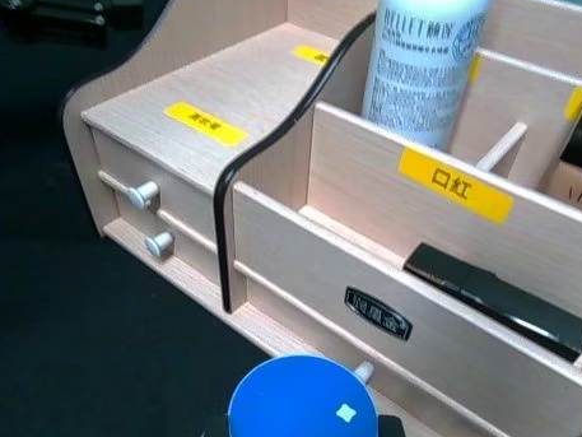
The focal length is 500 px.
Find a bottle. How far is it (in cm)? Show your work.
Pixel: (432, 10)
Endpoints: (374, 34), (471, 61)
Apparent size = √((471 - 374)² + (61 - 34)²) = 101 px
Actual size ≈ 4.2 cm
Depth = focal length · actual size / apparent size = 500 · 4.2 / 101 = 20.8 cm
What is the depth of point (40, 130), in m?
0.403
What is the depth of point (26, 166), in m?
0.370
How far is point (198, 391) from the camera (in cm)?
24.7
